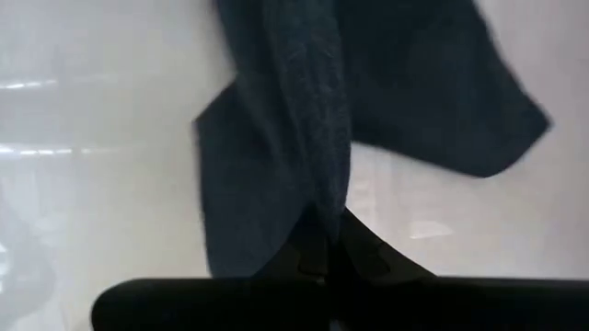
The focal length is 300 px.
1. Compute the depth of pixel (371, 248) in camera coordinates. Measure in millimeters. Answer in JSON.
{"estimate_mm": 69}
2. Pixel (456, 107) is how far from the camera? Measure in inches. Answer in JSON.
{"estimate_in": 9.0}
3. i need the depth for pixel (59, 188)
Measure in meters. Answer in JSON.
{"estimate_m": 0.217}
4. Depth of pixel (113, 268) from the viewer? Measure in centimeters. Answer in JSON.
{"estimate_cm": 22.5}
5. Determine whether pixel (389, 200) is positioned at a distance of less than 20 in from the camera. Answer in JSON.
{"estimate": true}
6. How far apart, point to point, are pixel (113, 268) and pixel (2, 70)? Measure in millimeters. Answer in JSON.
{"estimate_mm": 161}
